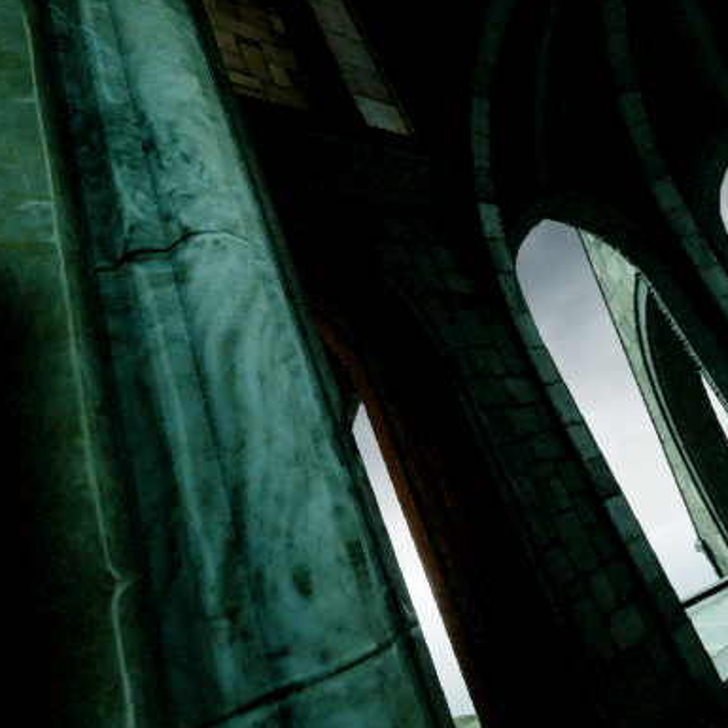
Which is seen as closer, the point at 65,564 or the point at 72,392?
the point at 65,564

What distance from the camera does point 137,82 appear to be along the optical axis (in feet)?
3.45

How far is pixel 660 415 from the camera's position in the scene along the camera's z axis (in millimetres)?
10559

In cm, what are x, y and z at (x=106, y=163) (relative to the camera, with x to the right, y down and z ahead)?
(-42, -33, 100)

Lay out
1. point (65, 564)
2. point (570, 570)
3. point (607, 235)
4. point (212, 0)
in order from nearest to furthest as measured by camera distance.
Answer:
point (65, 564) < point (570, 570) < point (212, 0) < point (607, 235)

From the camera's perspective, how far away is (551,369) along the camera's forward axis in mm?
6536

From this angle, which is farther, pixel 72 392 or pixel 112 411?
pixel 112 411

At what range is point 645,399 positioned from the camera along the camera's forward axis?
431 inches

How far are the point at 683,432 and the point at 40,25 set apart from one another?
10.8 meters

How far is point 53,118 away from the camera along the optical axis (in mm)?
1035

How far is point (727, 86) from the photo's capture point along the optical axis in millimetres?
7876

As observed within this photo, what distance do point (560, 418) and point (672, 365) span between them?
4651 mm

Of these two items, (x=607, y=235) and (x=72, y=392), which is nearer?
(x=72, y=392)

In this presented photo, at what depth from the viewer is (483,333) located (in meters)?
6.29

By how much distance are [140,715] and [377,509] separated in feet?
1.59

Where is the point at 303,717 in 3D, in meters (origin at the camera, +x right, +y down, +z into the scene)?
(-0.06, 0.37, 0.72)

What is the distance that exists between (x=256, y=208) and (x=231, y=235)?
1.10 ft

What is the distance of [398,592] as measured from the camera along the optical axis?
41.2 inches

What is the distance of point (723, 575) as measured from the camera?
435 inches

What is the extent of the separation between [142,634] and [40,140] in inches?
28.9

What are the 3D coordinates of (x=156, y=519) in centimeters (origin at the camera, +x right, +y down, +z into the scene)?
(-26, 19, 82)

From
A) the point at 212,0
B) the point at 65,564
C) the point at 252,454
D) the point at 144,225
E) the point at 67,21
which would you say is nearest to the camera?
the point at 65,564

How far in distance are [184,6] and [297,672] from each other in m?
1.31
